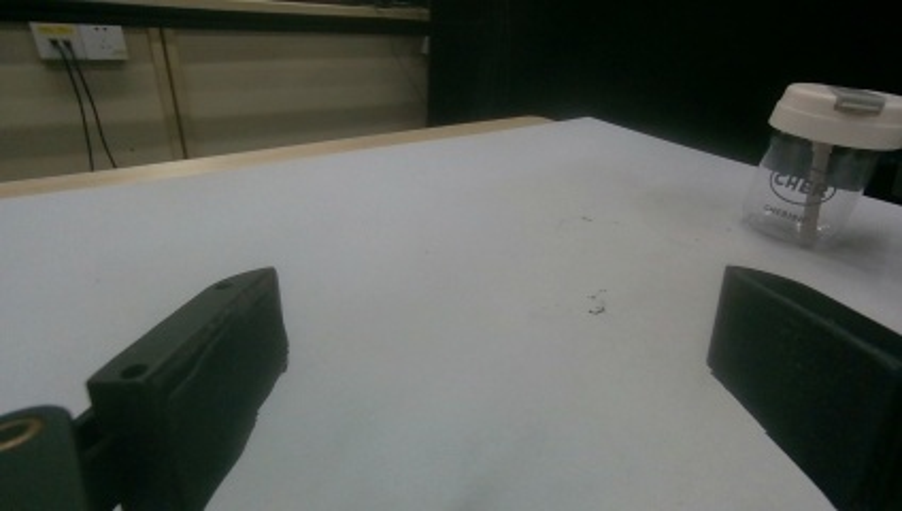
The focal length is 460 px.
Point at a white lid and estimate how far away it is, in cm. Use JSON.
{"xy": [849, 118], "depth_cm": 32.4}
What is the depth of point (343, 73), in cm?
161.2
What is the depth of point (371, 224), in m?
0.34
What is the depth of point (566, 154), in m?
0.53
